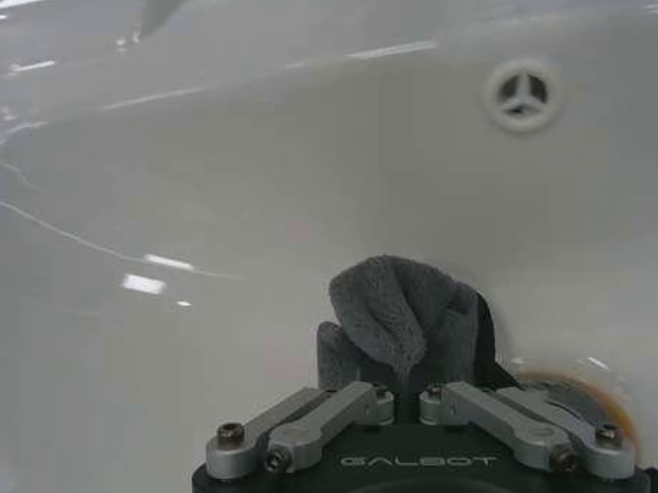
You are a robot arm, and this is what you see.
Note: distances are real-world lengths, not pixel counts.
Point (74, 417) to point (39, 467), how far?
2.7 centimeters.

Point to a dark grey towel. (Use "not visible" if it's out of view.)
(398, 313)

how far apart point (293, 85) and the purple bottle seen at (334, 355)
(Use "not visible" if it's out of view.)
not visible

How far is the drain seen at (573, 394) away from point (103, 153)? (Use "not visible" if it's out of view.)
23.4 centimeters.

